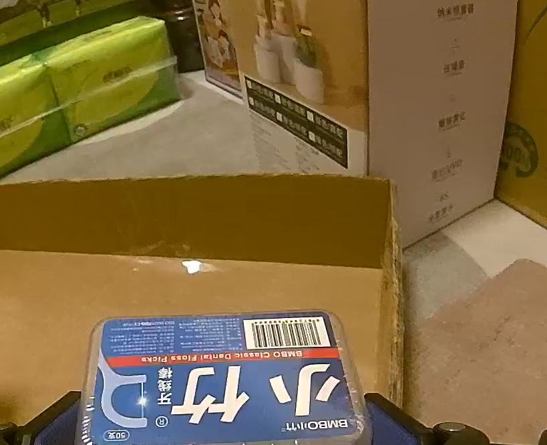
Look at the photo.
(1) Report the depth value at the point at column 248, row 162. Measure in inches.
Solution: about 16.1in
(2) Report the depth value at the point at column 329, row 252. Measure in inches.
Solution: about 11.4in
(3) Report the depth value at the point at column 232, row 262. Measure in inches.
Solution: about 12.1in
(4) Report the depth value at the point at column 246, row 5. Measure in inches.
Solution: about 11.2in
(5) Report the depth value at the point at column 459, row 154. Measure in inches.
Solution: about 11.6in
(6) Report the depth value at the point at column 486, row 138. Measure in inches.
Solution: about 11.9in
